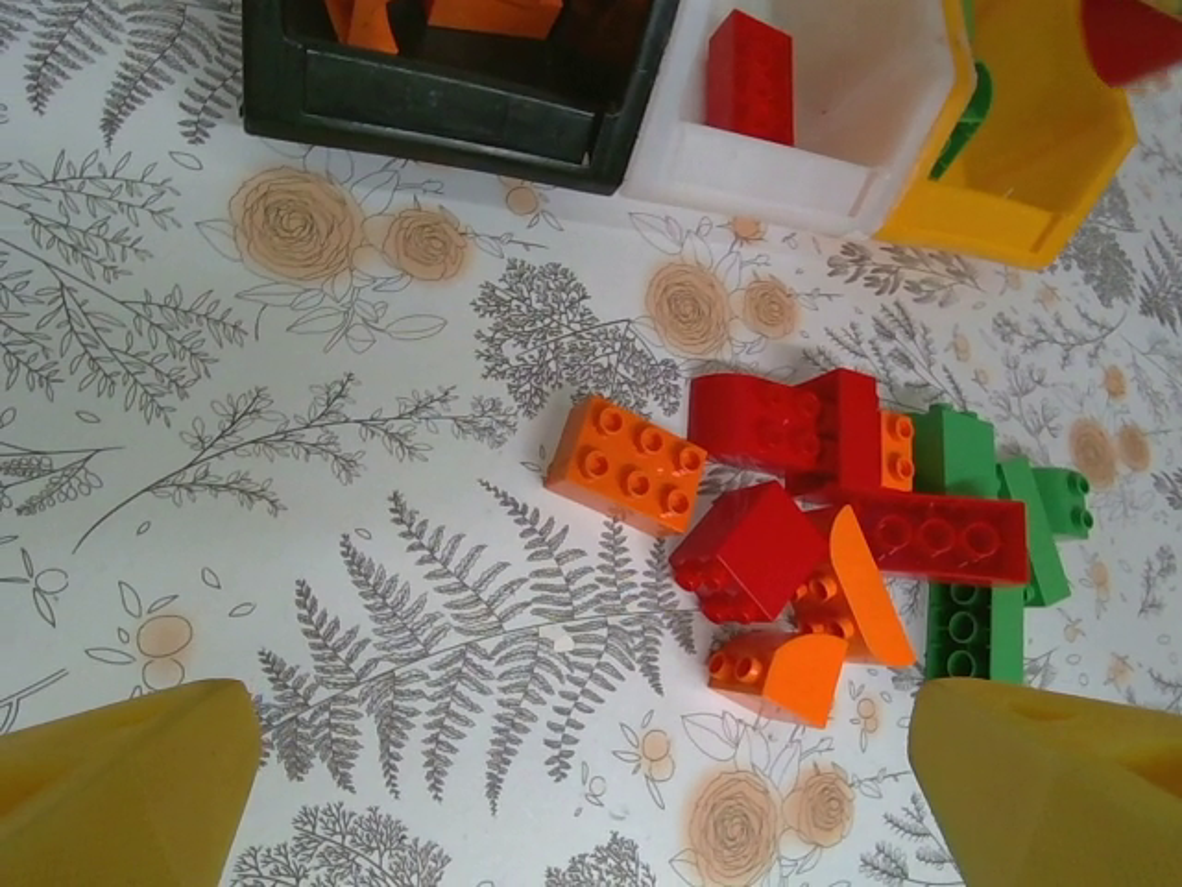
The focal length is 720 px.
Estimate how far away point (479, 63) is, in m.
0.27
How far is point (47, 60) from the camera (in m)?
0.21
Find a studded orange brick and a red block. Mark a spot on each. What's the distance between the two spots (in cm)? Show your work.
Studded orange brick: pixel (621, 466), depth ≈ 24.0 cm
Red block: pixel (748, 65), depth ≈ 29.8 cm
Gap across the image ≈ 17.4 cm
Depth gap = 29.8 - 24.0 = 5.8 cm
Distance = sqrt(gap across the image^2 + depth gap^2) = sqrt(17.4^2 + 5.8^2) = 18.3 cm
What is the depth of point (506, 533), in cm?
23.9
